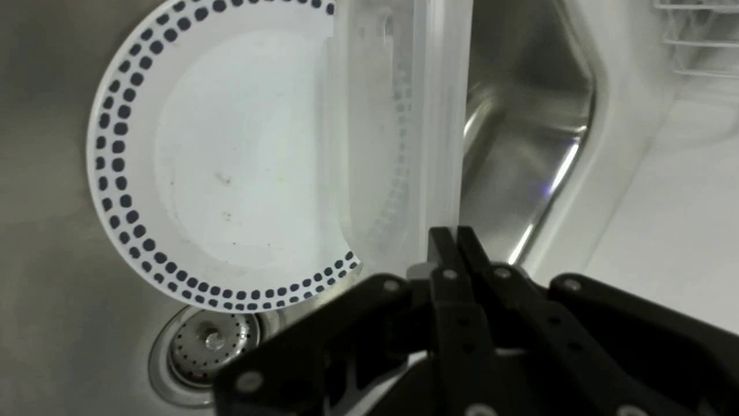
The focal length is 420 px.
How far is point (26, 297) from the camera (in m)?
0.272
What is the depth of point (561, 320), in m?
0.097
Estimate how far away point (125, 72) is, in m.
0.262
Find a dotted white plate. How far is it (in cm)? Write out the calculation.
Pixel: (209, 163)
Endpoints: (87, 168), (326, 145)
Size in the image = sqrt((326 - 87)^2 + (168 - 145)^2) = 240 px
Real size ≈ 16.9 cm
Distance = focal length * real size / size in the image = 420 * 16.9 / 240 = 29.6 cm
